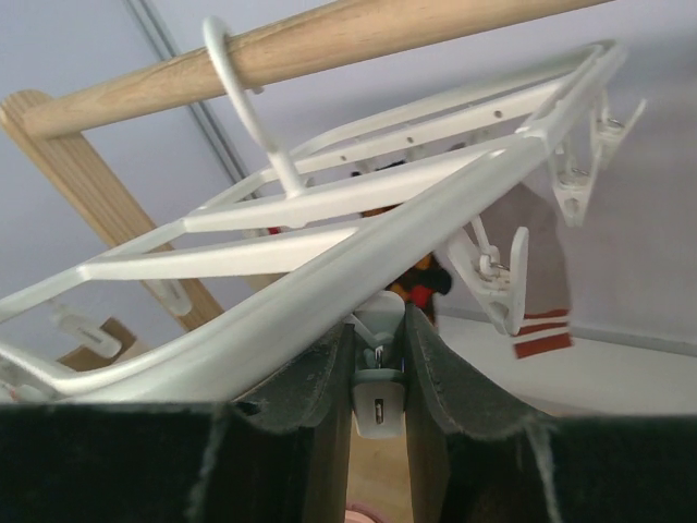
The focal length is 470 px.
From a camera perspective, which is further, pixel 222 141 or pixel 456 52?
pixel 222 141

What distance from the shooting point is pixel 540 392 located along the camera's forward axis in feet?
2.141

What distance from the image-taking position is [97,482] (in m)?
0.032

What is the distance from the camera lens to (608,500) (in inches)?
1.12

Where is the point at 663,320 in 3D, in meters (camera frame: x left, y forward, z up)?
(-0.441, 0.620, -0.083)

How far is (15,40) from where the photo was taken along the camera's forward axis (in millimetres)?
683

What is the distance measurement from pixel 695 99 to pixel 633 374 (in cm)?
36.7

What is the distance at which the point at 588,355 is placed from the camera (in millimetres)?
668

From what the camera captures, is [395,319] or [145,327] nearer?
[395,319]

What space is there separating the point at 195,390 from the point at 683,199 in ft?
1.910

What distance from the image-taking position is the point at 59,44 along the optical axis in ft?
2.365

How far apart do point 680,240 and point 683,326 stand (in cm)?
14.7

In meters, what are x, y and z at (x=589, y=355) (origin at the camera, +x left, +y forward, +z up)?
(-0.357, 0.667, -0.139)

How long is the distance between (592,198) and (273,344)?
567mm

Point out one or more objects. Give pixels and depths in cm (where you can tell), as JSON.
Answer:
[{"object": "red-white cuff", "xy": [543, 344]}, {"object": "white clip", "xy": [379, 387], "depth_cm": 11.8}]

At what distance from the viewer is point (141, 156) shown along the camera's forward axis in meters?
0.822

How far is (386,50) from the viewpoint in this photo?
20.8 cm

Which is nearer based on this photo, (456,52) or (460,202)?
(460,202)
